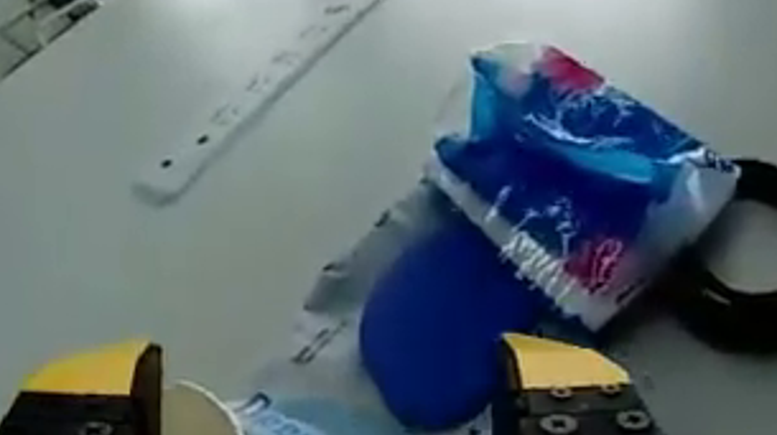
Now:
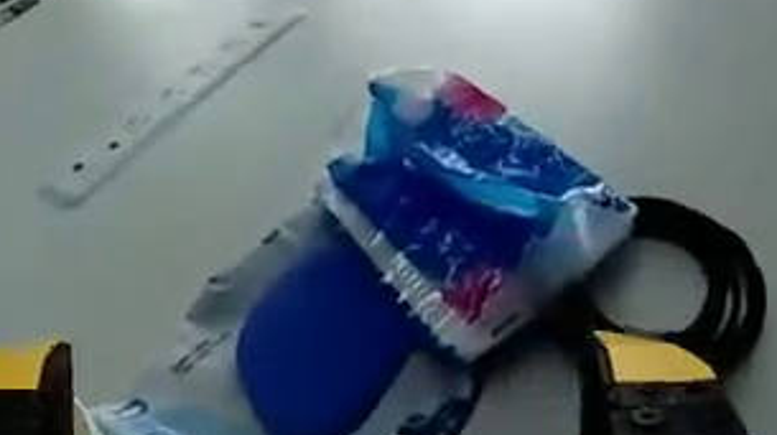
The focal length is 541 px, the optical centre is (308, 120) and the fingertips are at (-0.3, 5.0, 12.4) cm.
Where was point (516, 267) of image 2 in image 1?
[635, 234]
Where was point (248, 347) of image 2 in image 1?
[370, 332]
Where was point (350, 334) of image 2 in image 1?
[472, 311]
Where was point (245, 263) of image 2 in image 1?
[360, 248]
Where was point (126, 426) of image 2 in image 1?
[252, 422]
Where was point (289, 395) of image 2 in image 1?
[416, 377]
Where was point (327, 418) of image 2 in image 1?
[456, 397]
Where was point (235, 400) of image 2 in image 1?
[361, 387]
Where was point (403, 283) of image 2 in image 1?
[522, 257]
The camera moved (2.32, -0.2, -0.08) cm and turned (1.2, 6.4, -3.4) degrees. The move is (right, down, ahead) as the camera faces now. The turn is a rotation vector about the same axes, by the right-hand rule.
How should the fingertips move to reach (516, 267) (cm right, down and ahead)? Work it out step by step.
Same point in image 1: (635, 234)
Lens distortion: too large to triangulate
Depth by eye: about 18.2 cm
Right of the camera: about 7.6 cm
Down from the camera: about 5.4 cm
Offset = (right, down, depth) - fingertips = (7.6, 5.4, 18.2) - (-0.3, 5.0, 12.4) = (7.9, 0.4, 5.8) cm
Would closing now pinch that exact spot? no
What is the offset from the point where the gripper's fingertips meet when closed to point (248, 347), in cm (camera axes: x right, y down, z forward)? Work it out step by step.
Same point in image 1: (370, 332)
Lens distortion: too large to triangulate
Depth by eye: about 22.4 cm
Right of the camera: about -2.7 cm
Down from the camera: about 10.1 cm
Offset = (right, down, depth) - fingertips = (-2.7, 10.1, 22.4) - (-0.3, 5.0, 12.4) = (-2.4, 5.1, 10.0) cm
Would closing now pinch that exact spot? no
